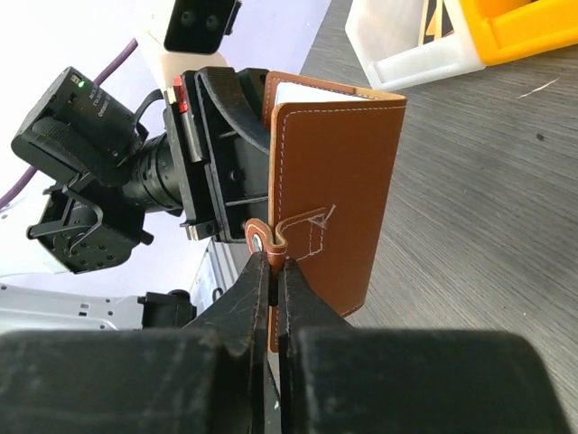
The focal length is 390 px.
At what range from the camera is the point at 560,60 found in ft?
0.817

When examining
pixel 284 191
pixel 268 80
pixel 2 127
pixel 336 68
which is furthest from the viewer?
pixel 2 127

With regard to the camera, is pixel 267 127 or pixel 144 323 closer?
pixel 267 127

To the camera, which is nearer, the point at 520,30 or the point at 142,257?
the point at 520,30

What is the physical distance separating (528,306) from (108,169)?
0.280 meters

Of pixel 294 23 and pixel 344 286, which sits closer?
pixel 344 286

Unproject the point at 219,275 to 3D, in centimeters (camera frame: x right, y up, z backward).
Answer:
(-12.9, -10.7, -71.7)

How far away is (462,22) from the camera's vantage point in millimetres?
256

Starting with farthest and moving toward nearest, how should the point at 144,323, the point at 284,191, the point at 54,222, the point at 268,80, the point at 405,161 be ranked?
1. the point at 144,323
2. the point at 405,161
3. the point at 54,222
4. the point at 268,80
5. the point at 284,191

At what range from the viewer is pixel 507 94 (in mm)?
278

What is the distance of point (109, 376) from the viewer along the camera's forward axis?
31 millimetres

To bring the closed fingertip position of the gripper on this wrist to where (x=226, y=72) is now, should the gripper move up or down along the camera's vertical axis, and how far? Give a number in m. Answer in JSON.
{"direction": "up", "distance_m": 0.098}

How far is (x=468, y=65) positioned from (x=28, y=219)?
35.4 cm

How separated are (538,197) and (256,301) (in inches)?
8.60

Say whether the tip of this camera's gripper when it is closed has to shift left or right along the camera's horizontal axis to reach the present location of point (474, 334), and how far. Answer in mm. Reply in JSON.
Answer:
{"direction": "right", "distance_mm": 22}

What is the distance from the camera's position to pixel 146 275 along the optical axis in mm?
812

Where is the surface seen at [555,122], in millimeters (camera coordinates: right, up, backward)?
(165, 58, -242)

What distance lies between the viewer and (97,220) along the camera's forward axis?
0.299 metres

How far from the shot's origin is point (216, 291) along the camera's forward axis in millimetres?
646

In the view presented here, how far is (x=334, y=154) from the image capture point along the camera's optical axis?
138 mm

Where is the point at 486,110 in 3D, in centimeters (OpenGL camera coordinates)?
(14.6, 7.9, -29.0)

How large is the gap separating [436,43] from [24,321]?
478 millimetres

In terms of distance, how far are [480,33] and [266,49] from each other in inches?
18.56

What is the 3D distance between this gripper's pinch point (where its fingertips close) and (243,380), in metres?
0.102

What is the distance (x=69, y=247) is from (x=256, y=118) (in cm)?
19.9

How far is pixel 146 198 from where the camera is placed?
11.02 inches

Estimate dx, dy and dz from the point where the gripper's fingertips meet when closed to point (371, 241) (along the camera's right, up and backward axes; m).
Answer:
(0.041, 0.006, -0.022)
